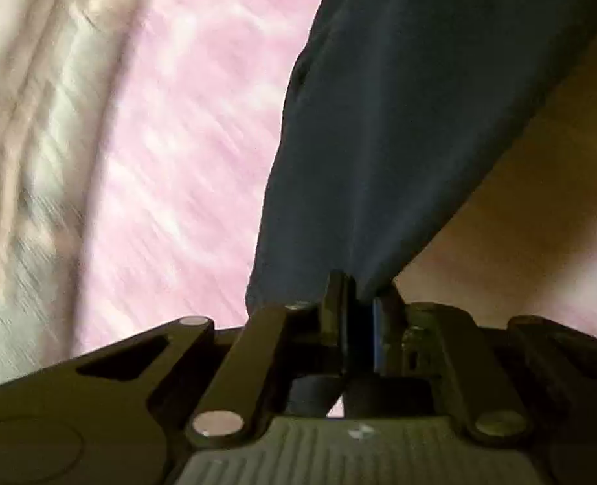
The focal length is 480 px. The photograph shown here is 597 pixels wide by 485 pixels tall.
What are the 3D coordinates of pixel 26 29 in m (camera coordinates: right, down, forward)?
(-0.333, -0.234, 0.466)

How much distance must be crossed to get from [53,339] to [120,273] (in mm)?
146

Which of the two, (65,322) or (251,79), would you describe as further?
(65,322)

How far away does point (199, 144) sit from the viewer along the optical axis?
0.427 metres

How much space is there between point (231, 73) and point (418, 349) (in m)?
0.361

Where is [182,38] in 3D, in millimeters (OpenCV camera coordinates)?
(-128, -208, 466)

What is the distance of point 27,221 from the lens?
19.89 inches

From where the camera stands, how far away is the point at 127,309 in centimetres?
49.9

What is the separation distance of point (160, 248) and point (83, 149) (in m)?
0.173

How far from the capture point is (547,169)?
22.5 centimetres

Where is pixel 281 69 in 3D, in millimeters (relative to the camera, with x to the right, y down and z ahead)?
(-15, -135, 365)

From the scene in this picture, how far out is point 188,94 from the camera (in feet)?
1.463

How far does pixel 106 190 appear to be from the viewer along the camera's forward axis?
543 mm

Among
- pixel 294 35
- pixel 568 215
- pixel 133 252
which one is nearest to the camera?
pixel 568 215

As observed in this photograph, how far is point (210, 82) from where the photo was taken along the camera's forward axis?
0.424 metres

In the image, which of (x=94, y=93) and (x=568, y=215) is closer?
(x=568, y=215)

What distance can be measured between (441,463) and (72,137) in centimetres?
54.9

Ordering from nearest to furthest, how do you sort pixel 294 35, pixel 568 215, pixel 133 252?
pixel 568 215 < pixel 294 35 < pixel 133 252

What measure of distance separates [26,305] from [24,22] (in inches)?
13.03

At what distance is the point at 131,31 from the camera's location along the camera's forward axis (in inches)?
20.43

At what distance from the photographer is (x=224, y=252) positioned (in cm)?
39.5

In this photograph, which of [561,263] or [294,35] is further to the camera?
[294,35]

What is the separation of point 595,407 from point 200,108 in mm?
422
